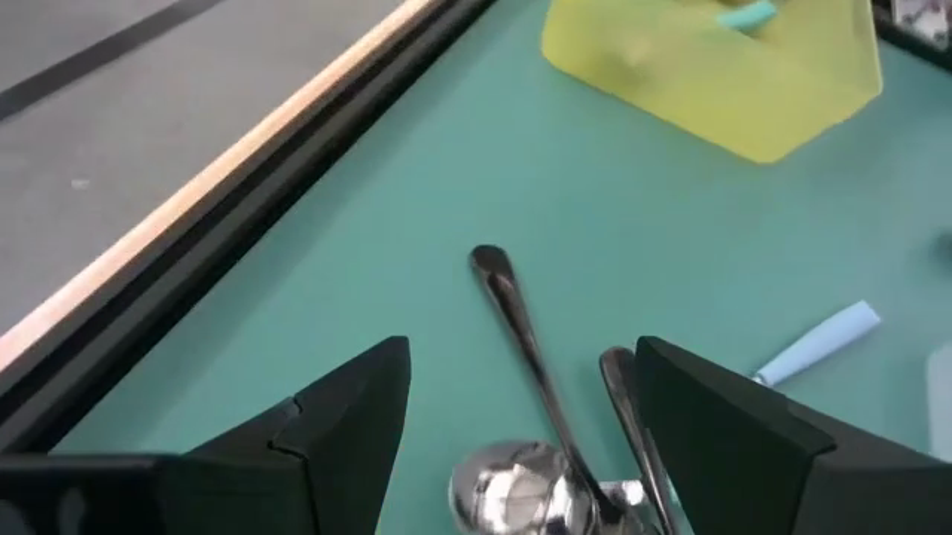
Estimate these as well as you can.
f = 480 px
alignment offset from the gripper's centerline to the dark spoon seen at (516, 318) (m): right by 0.005 / down by 0.030
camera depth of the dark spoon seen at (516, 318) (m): 0.198
